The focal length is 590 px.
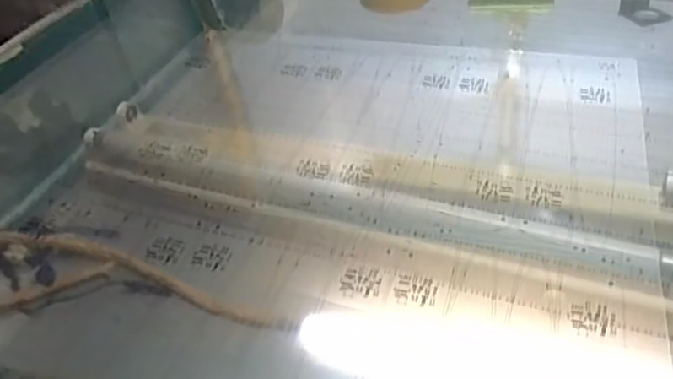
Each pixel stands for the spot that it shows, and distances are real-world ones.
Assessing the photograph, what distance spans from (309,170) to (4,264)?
379 millimetres

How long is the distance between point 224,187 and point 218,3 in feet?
1.851

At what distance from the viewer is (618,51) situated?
48.6 centimetres

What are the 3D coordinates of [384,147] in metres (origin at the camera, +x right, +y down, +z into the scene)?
(0.038, -0.032, 0.434)

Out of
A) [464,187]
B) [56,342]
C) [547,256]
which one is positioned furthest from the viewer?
[56,342]

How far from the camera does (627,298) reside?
0.307 metres

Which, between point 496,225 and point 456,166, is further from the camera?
point 456,166

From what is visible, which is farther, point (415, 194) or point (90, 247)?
point (90, 247)

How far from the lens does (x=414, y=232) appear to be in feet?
1.207

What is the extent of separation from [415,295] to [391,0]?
1.667 feet

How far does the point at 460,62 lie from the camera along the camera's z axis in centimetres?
50.4

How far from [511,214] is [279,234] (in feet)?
0.488

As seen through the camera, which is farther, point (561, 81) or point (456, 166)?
point (561, 81)

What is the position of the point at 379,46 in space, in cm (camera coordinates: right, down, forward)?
(4.3, -13.5, 54.4)

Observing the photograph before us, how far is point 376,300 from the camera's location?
336 mm

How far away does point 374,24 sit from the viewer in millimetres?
752

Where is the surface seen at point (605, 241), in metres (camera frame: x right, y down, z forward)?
(0.163, 0.031, 0.339)

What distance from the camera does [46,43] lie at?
0.703 meters

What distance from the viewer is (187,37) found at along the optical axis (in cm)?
91.4

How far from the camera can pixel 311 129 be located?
0.464 m

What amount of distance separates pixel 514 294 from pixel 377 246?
0.088 meters

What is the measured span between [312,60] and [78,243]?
0.301 metres

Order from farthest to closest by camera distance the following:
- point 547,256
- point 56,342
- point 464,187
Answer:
point 56,342 → point 464,187 → point 547,256
